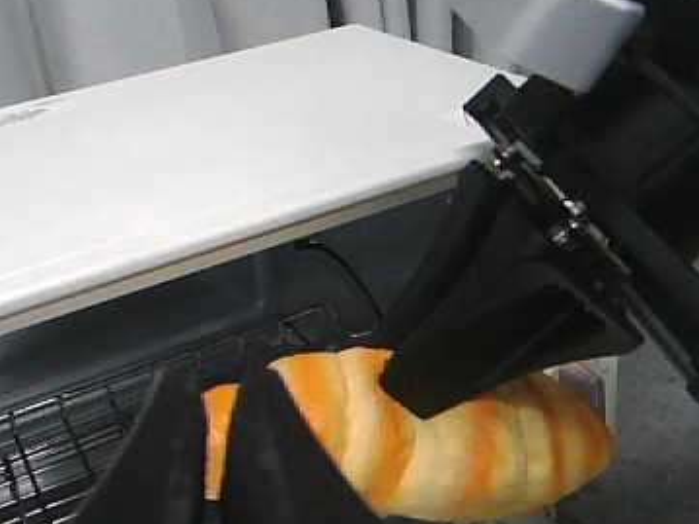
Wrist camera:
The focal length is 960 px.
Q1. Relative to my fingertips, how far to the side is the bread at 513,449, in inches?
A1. 3.5 inches to the right

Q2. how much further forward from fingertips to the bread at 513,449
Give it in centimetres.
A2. ~13.8 centimetres

